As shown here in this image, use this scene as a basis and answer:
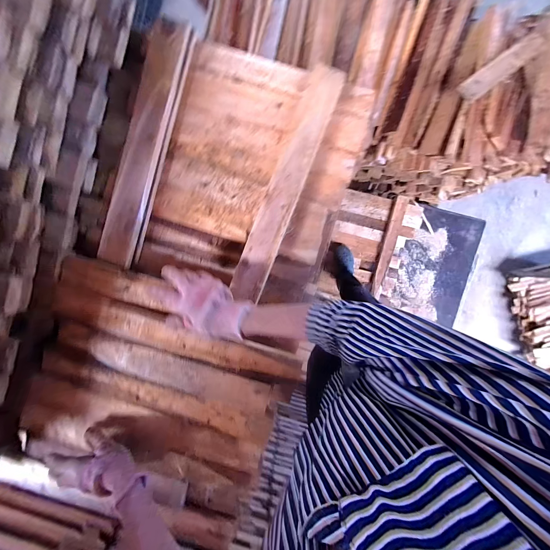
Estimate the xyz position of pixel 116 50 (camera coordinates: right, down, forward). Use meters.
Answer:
(-0.312, -0.441, 0.479)

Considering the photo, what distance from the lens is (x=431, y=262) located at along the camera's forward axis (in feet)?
4.86

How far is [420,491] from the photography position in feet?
0.48

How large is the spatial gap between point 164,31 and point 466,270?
1740 millimetres

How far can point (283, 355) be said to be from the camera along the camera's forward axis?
46.1cm

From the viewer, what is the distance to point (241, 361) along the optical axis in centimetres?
46.6

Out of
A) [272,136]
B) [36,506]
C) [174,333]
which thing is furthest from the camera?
[36,506]

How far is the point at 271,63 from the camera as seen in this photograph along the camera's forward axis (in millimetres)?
521

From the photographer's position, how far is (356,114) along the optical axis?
0.51 meters

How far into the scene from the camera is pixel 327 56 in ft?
2.76

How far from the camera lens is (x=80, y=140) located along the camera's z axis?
1.526ft

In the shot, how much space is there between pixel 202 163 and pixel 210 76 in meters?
0.18

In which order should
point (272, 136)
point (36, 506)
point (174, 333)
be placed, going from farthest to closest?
point (36, 506) → point (272, 136) → point (174, 333)

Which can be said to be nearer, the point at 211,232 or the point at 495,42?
the point at 211,232

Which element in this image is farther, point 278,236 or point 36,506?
point 36,506

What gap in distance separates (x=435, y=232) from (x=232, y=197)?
4.718 feet

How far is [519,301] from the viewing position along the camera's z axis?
192.8cm

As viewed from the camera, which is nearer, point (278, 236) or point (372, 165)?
point (278, 236)

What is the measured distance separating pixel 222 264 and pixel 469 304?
8.041 feet

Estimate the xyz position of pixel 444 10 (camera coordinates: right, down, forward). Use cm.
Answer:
(57.5, -89.7, 82.9)

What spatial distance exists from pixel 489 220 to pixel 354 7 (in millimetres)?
2215

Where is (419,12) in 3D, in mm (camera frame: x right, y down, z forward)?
(490, -889, 825)

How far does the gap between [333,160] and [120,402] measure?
0.67 metres
